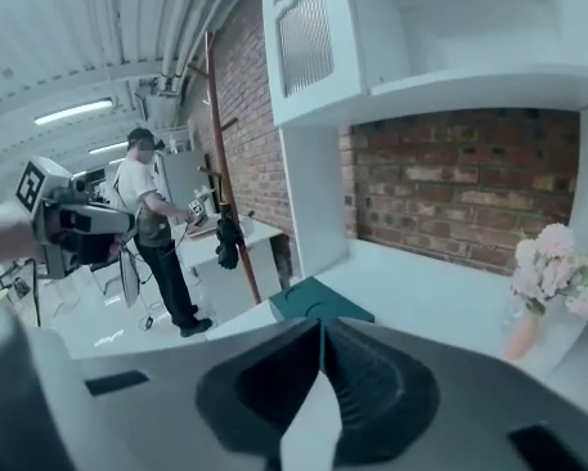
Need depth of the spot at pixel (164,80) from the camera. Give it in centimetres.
about 196.7cm
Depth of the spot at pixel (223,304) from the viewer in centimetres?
about 118.7cm
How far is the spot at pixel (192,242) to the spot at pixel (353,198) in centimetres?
about 112.5cm
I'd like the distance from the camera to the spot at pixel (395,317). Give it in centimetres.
about 44.8cm
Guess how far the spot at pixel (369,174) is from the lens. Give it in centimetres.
about 66.2cm
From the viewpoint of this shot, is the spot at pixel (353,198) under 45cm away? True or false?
false
